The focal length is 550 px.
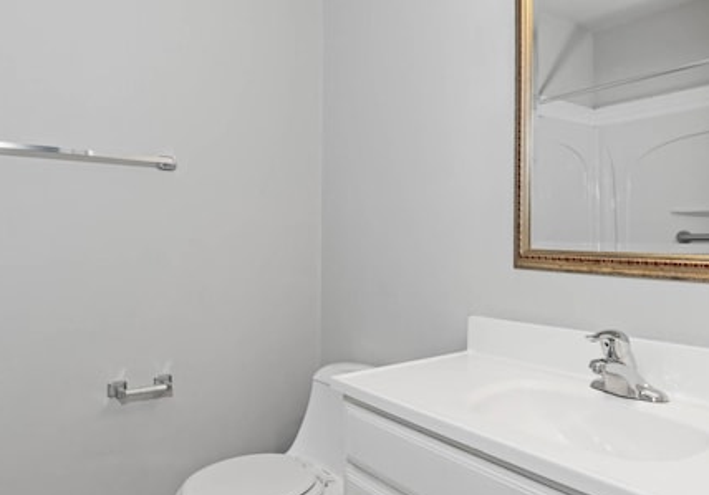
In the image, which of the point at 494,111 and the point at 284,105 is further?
the point at 284,105

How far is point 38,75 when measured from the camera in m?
1.69

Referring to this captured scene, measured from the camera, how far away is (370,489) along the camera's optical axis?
1.11m

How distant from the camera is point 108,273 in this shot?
1782 mm

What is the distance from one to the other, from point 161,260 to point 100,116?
0.48 metres

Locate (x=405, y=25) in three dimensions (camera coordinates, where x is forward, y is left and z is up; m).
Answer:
(1.78, -0.16, 0.70)

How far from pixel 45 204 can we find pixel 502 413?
1423mm

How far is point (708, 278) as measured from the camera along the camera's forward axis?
3.39ft

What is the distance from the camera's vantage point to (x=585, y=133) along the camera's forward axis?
128cm

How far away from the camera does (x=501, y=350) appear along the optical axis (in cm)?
139

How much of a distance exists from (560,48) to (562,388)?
806 mm

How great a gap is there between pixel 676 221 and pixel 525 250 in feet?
1.19

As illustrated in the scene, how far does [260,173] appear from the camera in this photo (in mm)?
2072

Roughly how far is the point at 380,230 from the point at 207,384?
0.81 metres

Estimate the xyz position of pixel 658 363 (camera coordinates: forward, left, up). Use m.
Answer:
(1.07, -0.62, -0.24)

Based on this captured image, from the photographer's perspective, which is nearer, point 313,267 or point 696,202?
point 696,202

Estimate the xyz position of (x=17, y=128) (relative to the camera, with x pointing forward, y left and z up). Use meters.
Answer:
(1.65, 0.95, 0.33)

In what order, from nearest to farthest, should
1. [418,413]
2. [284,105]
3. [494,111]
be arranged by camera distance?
1. [418,413]
2. [494,111]
3. [284,105]

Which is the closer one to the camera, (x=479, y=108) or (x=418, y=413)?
(x=418, y=413)

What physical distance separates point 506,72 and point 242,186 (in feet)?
3.35

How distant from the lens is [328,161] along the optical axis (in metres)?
2.16

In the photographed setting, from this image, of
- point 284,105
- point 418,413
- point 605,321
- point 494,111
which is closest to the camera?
point 418,413

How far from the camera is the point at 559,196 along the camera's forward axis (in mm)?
1320
